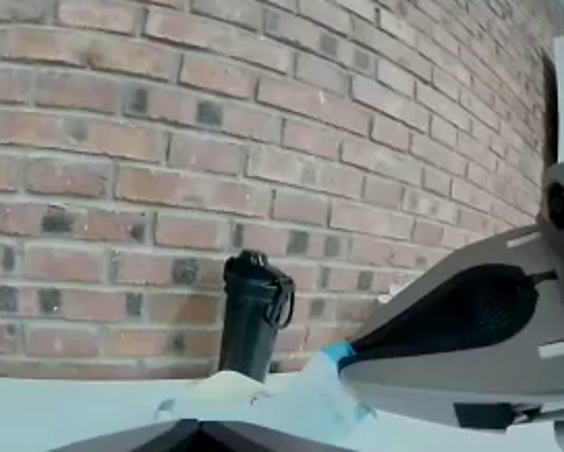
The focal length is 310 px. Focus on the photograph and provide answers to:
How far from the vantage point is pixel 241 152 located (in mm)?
464

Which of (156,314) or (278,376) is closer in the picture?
(156,314)

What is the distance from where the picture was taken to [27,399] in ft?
0.855

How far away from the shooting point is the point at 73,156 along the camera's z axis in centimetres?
34.0

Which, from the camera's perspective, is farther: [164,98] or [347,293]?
[347,293]

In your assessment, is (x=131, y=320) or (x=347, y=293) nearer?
(x=131, y=320)

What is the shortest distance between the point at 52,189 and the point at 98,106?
0.124m

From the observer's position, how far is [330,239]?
569 mm

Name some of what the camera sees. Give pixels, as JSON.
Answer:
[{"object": "box", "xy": [218, 394]}, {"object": "clear packet", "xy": [307, 390]}]

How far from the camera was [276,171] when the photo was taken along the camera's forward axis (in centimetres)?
49.9

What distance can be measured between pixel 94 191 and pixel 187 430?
363mm

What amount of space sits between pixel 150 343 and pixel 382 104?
593 millimetres

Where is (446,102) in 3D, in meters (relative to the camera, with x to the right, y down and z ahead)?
(0.389, -0.288, 0.723)

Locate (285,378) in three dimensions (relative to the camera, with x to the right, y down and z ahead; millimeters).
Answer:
(15, 256, 500)

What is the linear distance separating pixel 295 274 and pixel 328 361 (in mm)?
389

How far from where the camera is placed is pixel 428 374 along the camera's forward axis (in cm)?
11.4

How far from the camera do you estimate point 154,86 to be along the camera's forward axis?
0.388 meters

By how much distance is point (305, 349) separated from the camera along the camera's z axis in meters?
0.570
